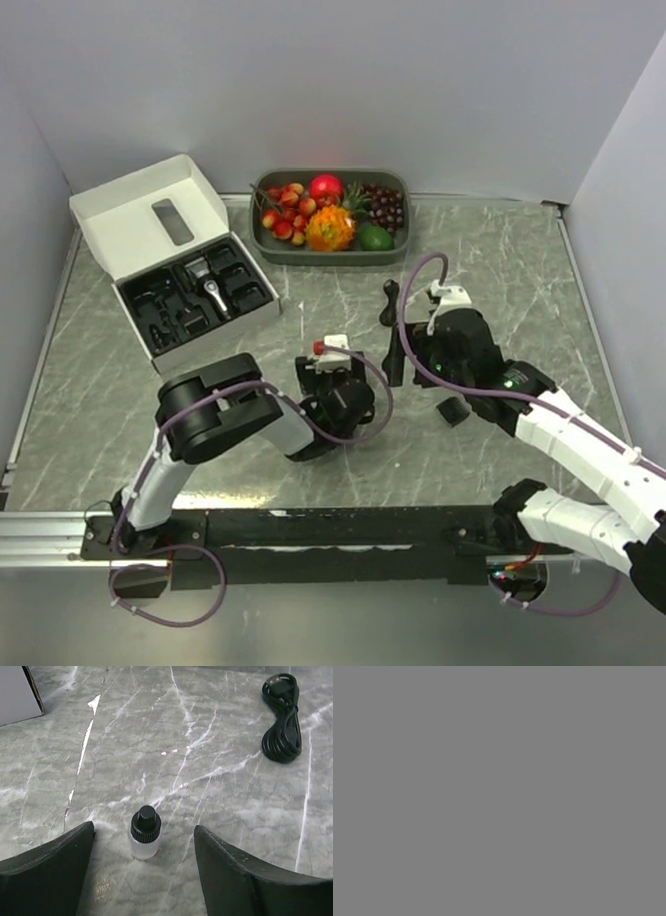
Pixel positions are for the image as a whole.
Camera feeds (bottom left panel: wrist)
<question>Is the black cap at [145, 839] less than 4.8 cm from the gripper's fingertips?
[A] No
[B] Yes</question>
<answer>B</answer>
